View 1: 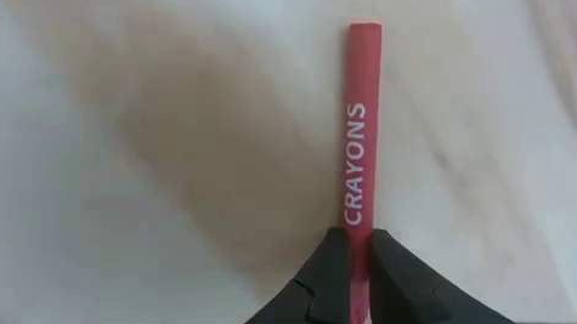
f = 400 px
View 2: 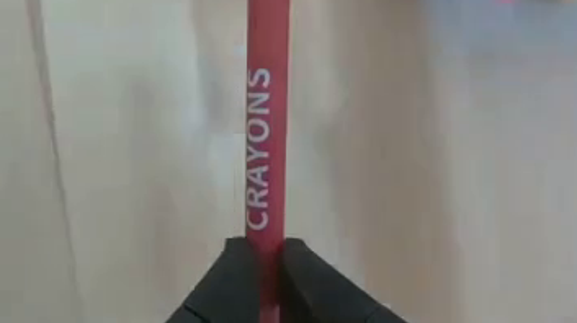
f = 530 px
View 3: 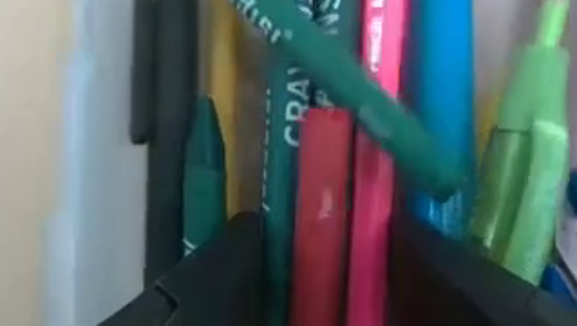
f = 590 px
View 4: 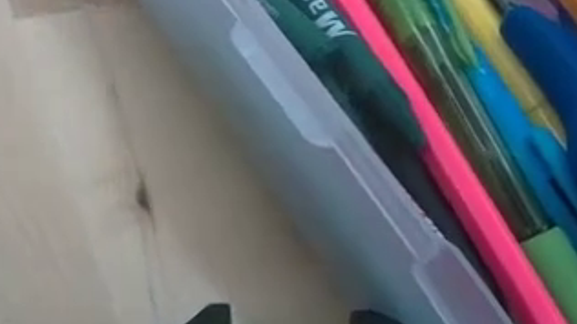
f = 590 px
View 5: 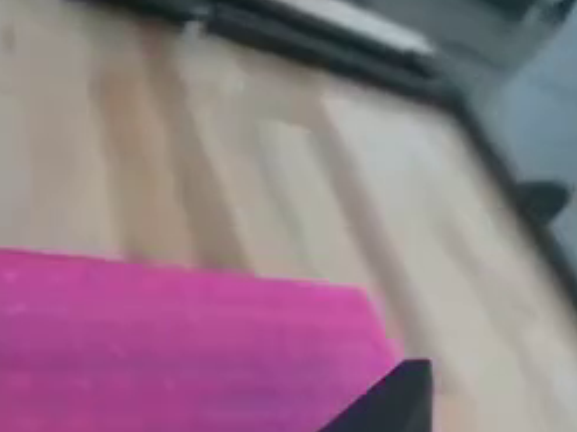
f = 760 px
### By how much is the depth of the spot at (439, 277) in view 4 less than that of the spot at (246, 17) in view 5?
24.2 in.

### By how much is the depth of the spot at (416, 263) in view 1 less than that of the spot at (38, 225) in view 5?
14.0 in.

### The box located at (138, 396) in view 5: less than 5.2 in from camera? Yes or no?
No.

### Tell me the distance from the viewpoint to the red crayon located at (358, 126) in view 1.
3.7 in.

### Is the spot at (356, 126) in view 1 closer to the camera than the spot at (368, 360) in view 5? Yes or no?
Yes.

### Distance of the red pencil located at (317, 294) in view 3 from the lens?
4.0 in.

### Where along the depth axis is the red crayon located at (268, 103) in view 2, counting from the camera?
3.8 in.

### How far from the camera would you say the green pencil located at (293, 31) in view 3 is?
3.9 in.

